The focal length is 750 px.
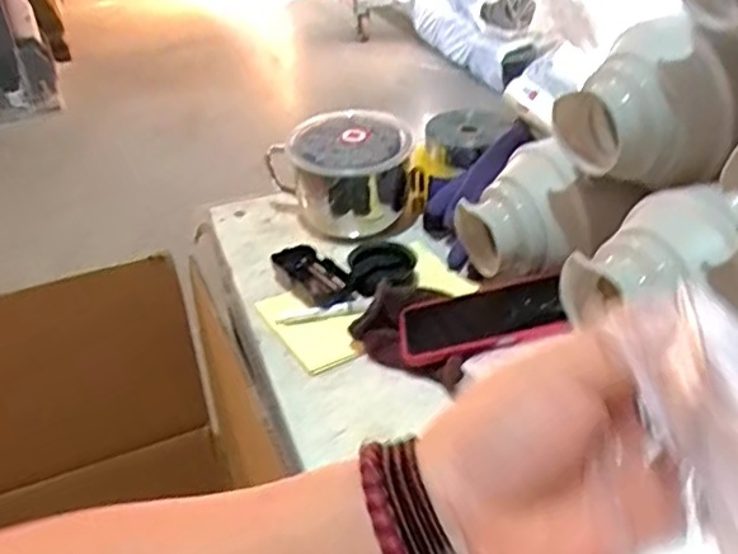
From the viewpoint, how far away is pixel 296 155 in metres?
0.88

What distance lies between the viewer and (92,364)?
2.671 feet

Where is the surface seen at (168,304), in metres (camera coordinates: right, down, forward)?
(-0.211, 0.029, 0.792)

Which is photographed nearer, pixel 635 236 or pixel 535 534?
pixel 535 534

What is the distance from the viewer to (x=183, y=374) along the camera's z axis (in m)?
0.86

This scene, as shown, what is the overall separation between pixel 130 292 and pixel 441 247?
0.36 metres

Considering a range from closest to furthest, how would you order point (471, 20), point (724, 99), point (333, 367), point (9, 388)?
point (724, 99) → point (333, 367) → point (9, 388) → point (471, 20)

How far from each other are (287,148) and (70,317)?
311 mm

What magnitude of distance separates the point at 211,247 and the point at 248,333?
214 mm

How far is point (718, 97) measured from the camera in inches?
22.86

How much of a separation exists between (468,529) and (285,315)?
557 mm

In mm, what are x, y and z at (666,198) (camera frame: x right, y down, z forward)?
(232, -61, 588)

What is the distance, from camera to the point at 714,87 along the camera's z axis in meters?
0.58

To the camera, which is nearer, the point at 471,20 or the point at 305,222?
the point at 305,222

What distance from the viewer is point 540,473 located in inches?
9.60

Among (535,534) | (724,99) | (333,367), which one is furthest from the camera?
(333,367)

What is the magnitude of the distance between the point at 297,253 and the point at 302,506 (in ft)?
1.95

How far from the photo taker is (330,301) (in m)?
0.77

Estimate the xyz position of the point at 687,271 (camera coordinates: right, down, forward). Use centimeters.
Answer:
(22.6, -0.4, 53.3)

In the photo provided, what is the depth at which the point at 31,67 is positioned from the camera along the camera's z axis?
253.4cm

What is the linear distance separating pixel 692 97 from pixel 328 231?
1.450 feet

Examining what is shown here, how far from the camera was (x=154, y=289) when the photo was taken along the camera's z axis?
774mm
